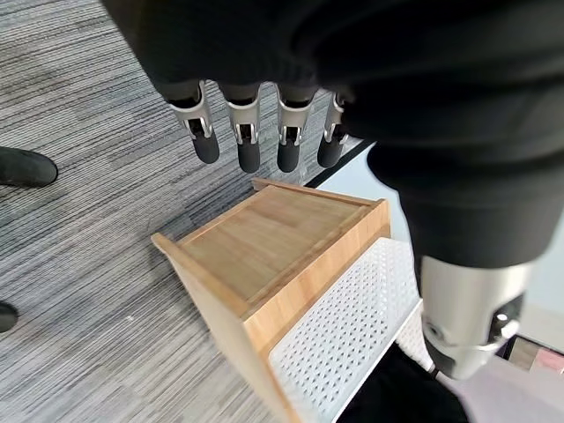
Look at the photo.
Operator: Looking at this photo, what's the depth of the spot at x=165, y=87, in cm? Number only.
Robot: 9.0
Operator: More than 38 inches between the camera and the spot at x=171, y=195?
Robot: nope
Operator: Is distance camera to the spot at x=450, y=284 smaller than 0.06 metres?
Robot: nope
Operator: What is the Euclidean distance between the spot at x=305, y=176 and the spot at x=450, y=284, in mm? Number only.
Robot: 1016
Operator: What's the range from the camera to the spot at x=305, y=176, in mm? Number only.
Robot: 1072
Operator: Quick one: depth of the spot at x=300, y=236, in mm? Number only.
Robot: 513
